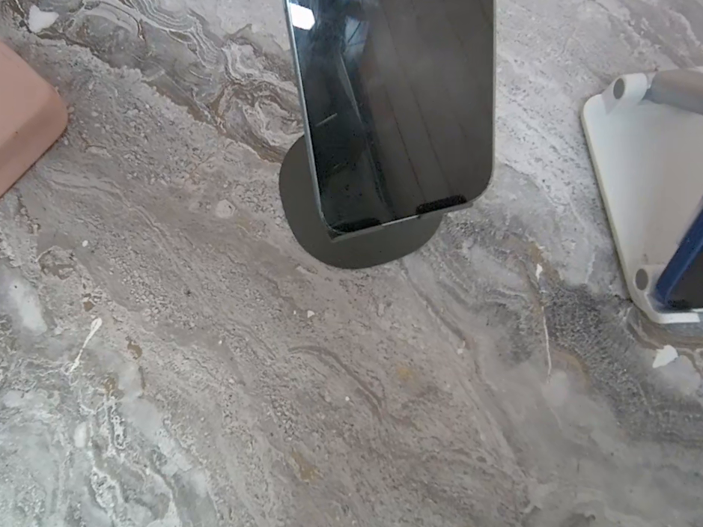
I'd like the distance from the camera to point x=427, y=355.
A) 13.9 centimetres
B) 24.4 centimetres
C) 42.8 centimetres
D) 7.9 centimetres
B
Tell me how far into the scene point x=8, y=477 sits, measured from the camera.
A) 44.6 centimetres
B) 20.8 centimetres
B
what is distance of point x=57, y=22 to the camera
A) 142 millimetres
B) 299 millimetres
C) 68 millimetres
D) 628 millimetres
B
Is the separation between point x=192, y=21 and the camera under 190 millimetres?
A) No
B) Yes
A
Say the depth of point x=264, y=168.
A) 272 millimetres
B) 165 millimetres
A
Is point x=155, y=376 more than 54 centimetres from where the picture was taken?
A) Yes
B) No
B
